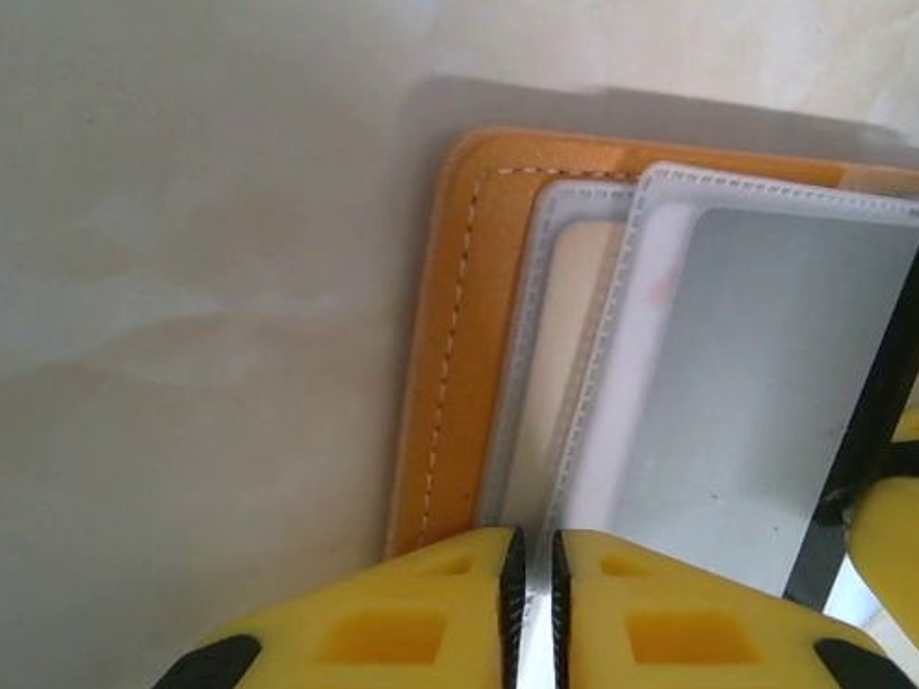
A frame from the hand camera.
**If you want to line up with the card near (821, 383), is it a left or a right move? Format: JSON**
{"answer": "right"}

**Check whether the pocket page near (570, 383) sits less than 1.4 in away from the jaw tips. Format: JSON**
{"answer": true}

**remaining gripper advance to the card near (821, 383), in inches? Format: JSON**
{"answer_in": 1.2}

